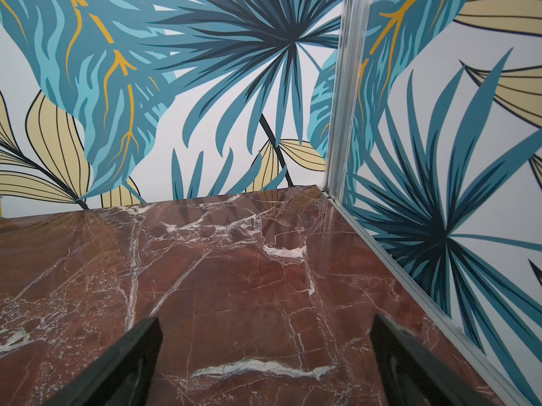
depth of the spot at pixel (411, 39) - 12 in
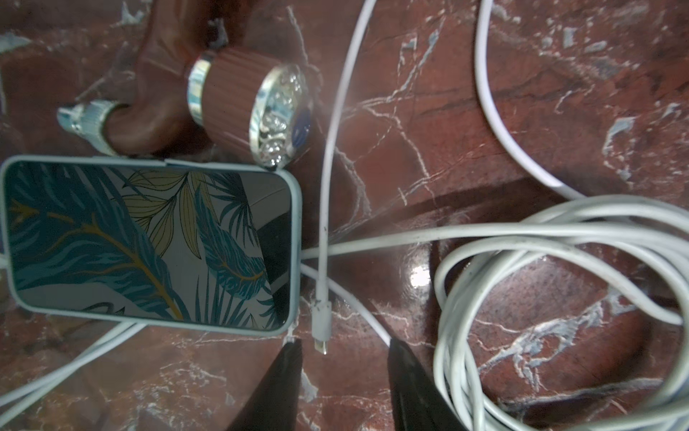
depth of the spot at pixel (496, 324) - 5 in
